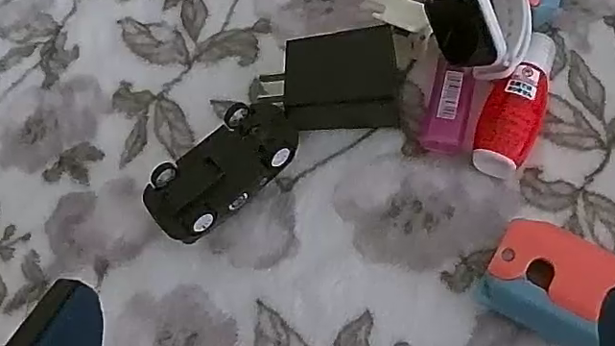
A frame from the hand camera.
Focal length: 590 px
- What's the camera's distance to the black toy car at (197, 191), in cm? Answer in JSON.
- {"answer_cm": 24.3}
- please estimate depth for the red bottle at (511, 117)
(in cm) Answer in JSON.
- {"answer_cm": 25.3}
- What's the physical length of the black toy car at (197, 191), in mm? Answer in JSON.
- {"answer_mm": 73}
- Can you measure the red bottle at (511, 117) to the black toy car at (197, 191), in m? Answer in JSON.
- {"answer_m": 0.140}
